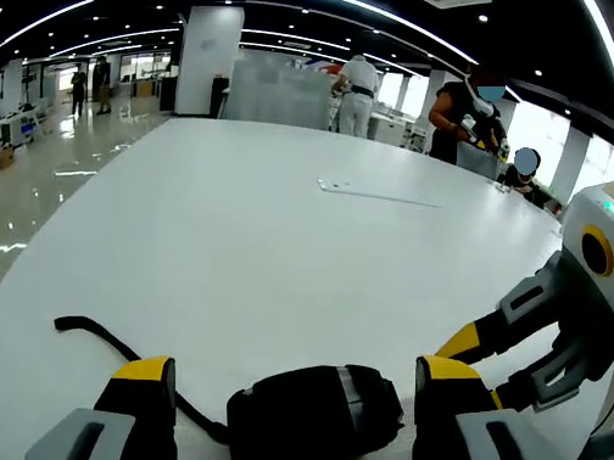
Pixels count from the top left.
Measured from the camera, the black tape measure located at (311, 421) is 7.8 cm away.
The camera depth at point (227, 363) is 16.9 cm.
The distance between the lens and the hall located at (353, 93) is 238.3 cm.
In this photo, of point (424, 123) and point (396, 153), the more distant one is point (424, 123).
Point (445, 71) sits 452.9 cm from the camera.
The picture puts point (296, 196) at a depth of 43.8 cm.
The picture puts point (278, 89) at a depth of 98.0 cm.
